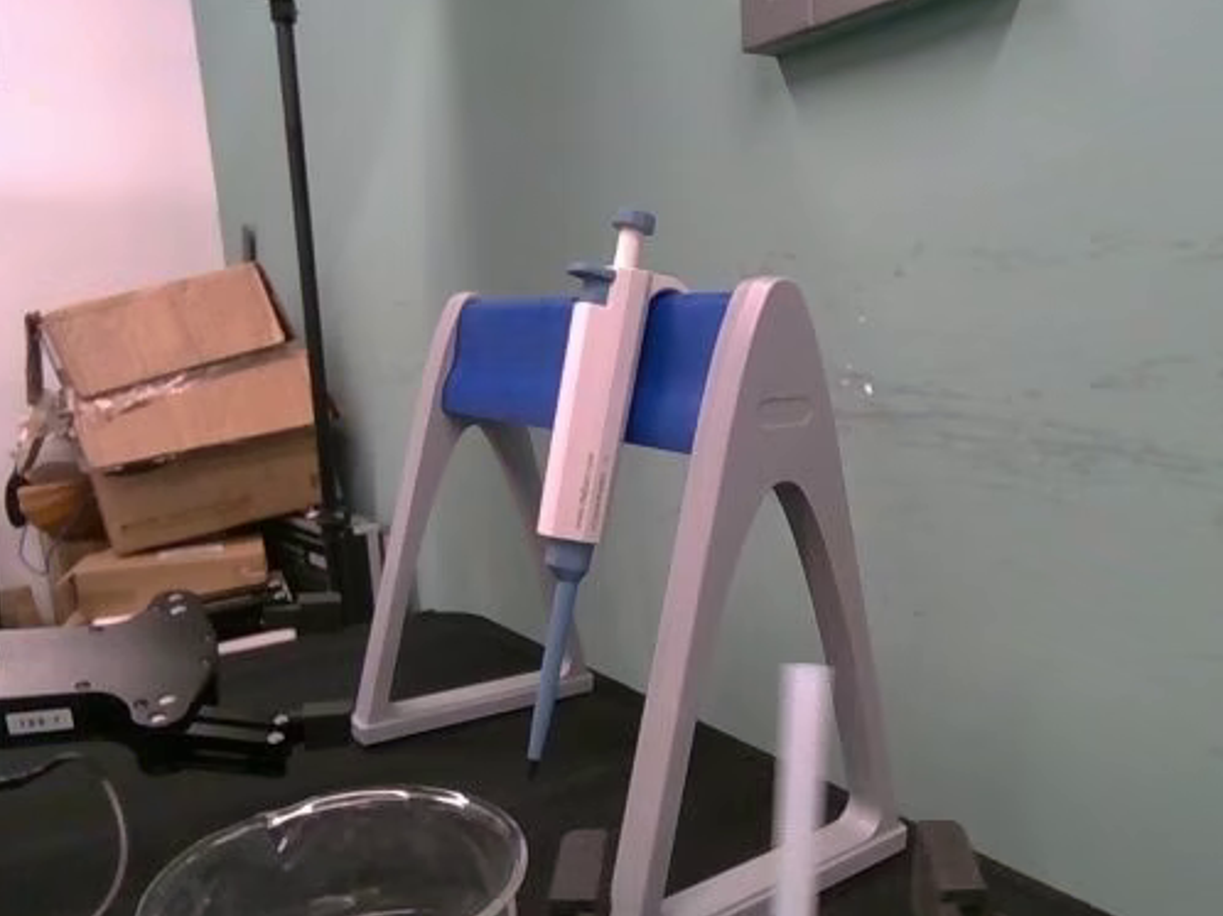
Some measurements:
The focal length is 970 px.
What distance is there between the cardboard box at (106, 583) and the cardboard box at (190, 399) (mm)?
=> 332
